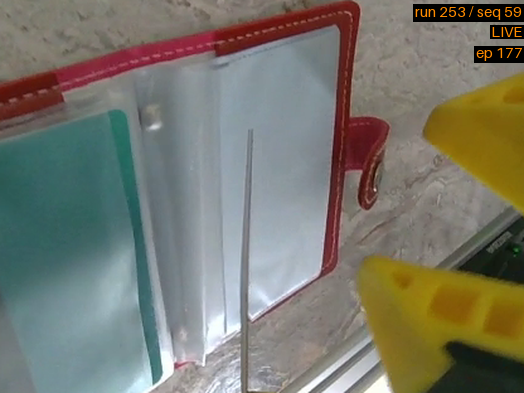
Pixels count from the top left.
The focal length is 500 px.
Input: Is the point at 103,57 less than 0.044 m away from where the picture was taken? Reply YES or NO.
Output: NO
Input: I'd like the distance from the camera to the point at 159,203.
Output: Roughly 0.128 m.
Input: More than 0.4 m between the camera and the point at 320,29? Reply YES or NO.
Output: NO
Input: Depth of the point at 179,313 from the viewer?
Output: It's 0.150 m away.
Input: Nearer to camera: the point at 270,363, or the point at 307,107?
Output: The point at 307,107, by the look of it.
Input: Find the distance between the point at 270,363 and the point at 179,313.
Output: roughly 0.079 m
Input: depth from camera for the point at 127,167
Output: The depth is 0.116 m.
